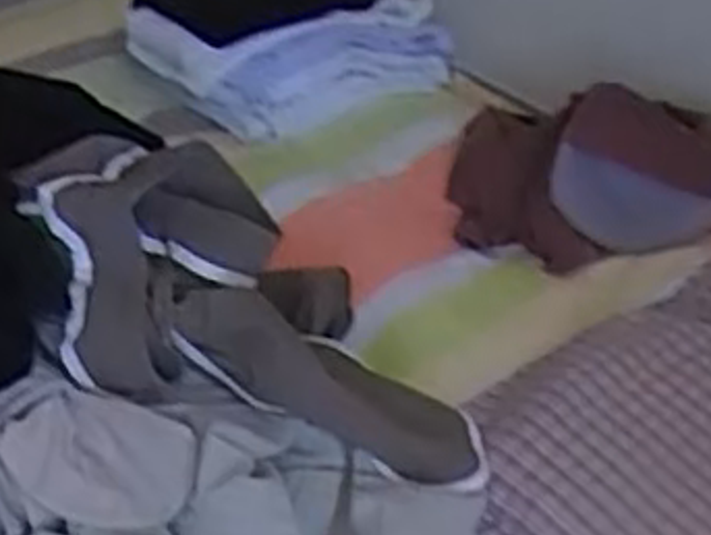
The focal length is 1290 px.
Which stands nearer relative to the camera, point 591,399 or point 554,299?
point 591,399

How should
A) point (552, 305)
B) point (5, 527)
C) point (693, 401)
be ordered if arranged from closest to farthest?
1. point (5, 527)
2. point (693, 401)
3. point (552, 305)

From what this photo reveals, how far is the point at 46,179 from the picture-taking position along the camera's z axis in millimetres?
774

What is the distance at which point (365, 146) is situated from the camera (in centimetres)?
113.2

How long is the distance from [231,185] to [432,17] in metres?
0.377

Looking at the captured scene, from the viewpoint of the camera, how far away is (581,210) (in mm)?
988

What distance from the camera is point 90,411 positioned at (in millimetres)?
678

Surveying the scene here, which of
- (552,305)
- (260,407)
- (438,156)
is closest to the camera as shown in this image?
(260,407)

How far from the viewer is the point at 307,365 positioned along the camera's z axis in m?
0.748

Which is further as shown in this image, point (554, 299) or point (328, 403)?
point (554, 299)

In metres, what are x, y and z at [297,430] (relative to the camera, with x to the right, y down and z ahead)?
(-0.032, 0.091, 0.726)

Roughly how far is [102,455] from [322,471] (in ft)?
0.416

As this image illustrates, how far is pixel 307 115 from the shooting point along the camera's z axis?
1.144 metres

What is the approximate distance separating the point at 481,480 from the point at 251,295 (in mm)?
172

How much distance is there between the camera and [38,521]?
0.640 metres

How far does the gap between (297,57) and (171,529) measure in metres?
0.546

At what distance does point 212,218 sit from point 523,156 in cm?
31.7

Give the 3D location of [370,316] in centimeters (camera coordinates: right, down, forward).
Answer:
(1.1, 3.6, 95.5)

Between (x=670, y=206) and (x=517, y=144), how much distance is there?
5.21 inches

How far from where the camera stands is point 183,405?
27.09 inches

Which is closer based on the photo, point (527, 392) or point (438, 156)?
point (527, 392)

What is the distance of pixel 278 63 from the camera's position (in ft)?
3.573

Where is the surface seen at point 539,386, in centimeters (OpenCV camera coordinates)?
(11.7, 7.6, 81.5)
